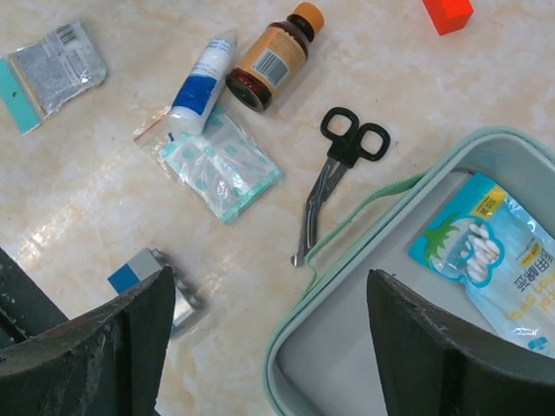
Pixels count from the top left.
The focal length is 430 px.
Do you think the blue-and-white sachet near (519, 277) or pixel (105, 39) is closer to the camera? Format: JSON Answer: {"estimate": "blue-and-white sachet near (519, 277)"}
